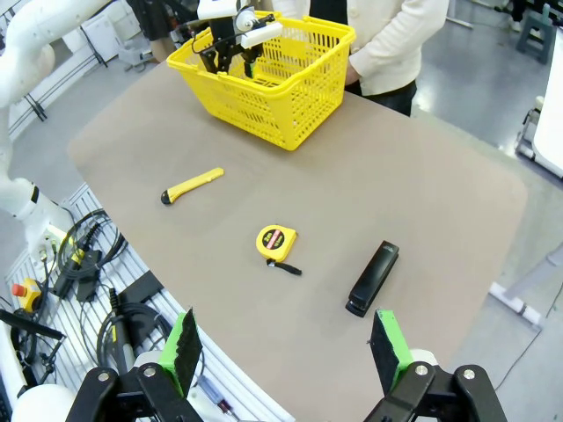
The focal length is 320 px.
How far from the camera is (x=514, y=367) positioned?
1.045 m

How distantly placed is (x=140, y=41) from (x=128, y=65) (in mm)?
318

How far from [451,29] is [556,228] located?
2.168 meters

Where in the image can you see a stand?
[157, 280]

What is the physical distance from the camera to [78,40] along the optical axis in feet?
9.981

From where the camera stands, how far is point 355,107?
0.682 m

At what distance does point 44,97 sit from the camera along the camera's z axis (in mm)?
3141

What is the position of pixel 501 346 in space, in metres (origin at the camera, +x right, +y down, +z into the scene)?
(0.989, 0.572, 1.114)

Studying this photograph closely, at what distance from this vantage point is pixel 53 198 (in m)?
2.213

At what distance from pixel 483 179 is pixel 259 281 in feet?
1.518

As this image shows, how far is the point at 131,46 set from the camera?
118.82 inches

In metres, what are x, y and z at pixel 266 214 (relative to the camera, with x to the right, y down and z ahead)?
(-0.027, -0.009, 0.583)

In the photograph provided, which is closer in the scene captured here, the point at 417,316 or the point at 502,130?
the point at 417,316

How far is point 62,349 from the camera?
67.2 centimetres

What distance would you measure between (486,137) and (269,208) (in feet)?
5.802

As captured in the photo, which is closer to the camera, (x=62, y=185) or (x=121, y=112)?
(x=121, y=112)

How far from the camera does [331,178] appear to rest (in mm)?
598

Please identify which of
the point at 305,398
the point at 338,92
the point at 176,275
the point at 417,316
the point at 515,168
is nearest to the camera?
the point at 305,398

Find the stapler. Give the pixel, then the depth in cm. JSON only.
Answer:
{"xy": [372, 277], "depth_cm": 44.4}
